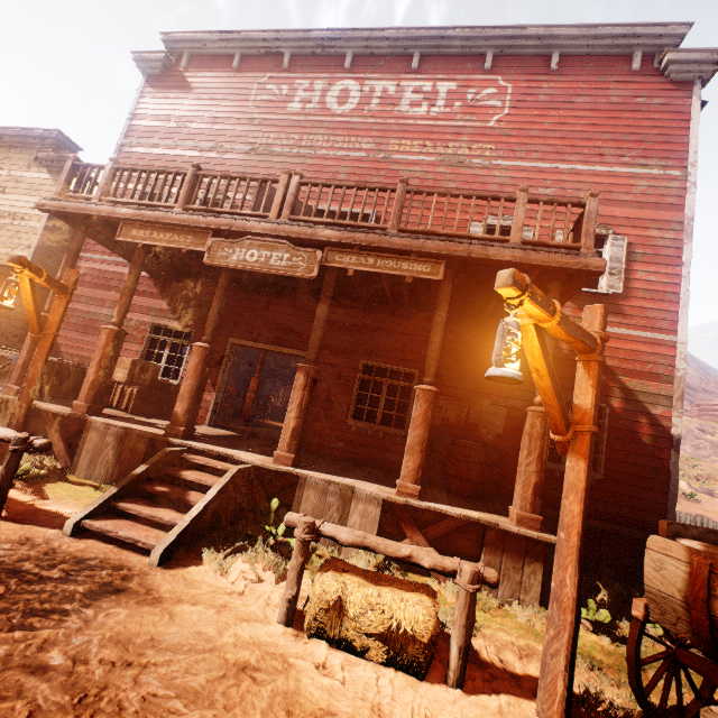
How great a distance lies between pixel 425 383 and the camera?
563cm

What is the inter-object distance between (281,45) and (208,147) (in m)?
3.87

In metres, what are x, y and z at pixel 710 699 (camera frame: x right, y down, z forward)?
(3.11, 3.01, 3.17)

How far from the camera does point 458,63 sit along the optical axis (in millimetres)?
10008

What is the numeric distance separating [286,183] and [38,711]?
669cm

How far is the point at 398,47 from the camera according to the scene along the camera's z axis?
406 inches

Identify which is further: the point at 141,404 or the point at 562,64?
the point at 562,64

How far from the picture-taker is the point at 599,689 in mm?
3205

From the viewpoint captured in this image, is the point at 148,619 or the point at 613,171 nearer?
the point at 148,619

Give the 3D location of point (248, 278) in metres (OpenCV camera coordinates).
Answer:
(-2.72, -1.97, 8.83)

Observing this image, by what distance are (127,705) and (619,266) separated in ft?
33.6

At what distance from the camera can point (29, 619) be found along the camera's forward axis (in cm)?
264

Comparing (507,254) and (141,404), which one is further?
(141,404)

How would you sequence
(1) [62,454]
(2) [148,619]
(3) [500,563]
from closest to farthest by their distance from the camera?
(2) [148,619], (3) [500,563], (1) [62,454]

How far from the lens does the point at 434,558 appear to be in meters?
3.21

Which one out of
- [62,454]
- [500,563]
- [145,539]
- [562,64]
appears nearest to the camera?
[145,539]

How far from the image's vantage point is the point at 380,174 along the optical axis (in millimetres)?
9664

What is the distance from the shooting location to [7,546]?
3.53 m

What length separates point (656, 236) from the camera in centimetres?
811

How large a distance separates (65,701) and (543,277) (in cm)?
686

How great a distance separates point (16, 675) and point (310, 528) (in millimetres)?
2031

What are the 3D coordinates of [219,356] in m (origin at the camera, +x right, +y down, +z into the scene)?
(-3.64, -0.07, 9.36)

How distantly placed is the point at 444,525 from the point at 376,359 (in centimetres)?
433
